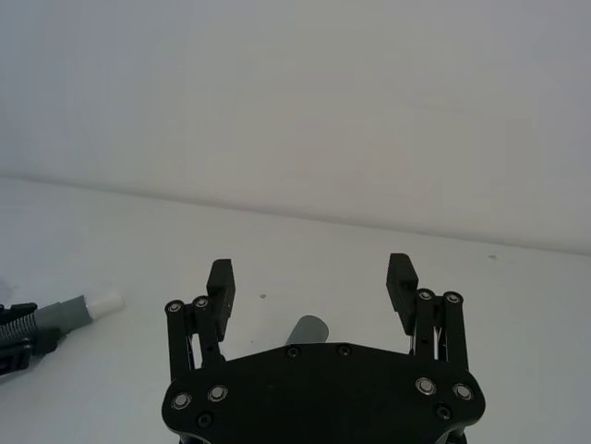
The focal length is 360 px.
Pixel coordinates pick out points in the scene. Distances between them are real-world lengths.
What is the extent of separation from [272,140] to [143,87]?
18.4 centimetres

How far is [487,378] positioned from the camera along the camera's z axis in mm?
252

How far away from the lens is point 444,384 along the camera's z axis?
103 mm

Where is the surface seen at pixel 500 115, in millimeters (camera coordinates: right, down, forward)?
(193, -101, 343)

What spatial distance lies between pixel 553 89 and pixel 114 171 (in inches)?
22.18

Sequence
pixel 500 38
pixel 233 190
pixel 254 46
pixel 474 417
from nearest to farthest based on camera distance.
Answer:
pixel 474 417 < pixel 500 38 < pixel 254 46 < pixel 233 190

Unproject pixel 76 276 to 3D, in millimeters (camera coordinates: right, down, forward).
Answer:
(-233, 58, 380)

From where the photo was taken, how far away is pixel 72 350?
11.50 inches

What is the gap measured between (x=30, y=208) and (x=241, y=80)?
0.37m

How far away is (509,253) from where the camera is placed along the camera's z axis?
38.4cm

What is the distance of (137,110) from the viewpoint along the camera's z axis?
48.2cm

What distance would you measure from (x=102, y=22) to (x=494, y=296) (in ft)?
1.72

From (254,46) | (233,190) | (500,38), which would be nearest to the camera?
(500,38)

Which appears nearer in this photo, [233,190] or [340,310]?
[340,310]

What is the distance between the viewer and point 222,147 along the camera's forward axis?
46.5 cm

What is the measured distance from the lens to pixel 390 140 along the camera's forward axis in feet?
1.27

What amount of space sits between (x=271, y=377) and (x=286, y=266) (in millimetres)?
271

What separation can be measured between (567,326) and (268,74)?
0.37 meters

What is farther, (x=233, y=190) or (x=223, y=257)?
(x=233, y=190)

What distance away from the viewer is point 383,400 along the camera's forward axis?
9.9 centimetres

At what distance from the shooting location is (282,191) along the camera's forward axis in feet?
1.54

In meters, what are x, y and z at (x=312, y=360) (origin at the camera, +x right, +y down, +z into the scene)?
(0.005, 0.043, 0.112)
